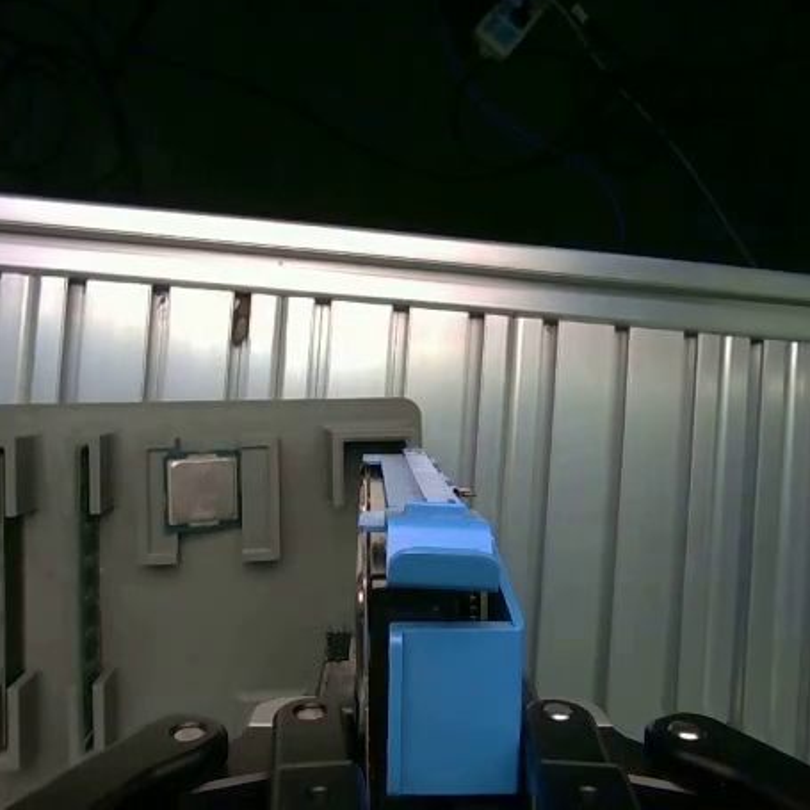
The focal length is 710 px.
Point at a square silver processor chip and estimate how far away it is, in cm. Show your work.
Location: (200, 479)
Edge pixels: (202, 454), (202, 526)
Size in the image = 526 - 454 = 72 px
Real size ~ 3.4 cm
Depth = focal length * real size / size in the image = 710 * 3.4 / 72 = 33.5 cm
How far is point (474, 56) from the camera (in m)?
1.216
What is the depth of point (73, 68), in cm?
113.5
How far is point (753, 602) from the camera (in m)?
0.383
